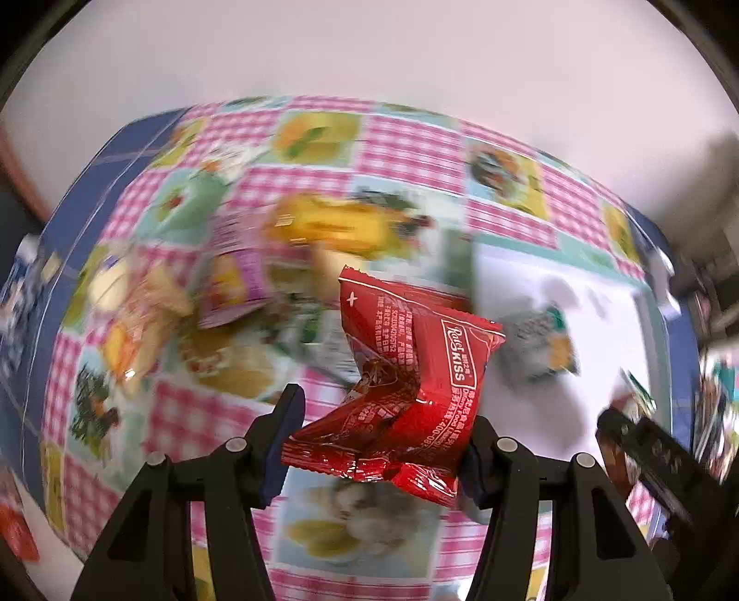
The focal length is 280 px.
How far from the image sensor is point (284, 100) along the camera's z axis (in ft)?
1.004

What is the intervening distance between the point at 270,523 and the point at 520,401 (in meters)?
0.207

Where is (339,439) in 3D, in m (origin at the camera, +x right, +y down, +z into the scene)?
(-0.009, 0.037, 0.081)

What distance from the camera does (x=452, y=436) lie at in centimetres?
7.8

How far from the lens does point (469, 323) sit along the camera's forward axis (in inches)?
3.70

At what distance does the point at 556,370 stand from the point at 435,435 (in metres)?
0.160

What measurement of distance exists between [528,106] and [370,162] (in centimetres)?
25.5

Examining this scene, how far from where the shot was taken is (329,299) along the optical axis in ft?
0.631

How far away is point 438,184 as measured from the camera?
0.271 meters

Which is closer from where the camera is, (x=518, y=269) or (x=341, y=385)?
(x=341, y=385)

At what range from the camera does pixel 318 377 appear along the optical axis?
7.61 inches

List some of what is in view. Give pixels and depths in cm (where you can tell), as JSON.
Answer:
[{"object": "white packet", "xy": [21, 277]}, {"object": "crumpled red snack packet", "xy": [411, 383], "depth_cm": 8.1}, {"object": "pink checked tablecloth", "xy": [407, 143], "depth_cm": 28.8}, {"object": "tray", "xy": [647, 296]}]

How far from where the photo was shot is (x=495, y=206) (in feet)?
0.885

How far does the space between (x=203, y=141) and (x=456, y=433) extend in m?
0.425

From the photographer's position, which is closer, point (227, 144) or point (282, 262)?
point (282, 262)

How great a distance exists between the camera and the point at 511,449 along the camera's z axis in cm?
6.9

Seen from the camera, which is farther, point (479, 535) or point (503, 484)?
point (479, 535)

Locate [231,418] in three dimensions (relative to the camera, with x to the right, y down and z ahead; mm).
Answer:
(-97, 72, 176)
